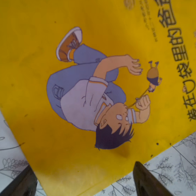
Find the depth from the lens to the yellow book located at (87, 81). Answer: I'd say 92 mm.
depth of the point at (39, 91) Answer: 82 mm, roughly.
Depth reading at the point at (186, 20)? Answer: That's 117 mm.
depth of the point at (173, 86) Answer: Looks like 120 mm.
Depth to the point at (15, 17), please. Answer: 72 mm.
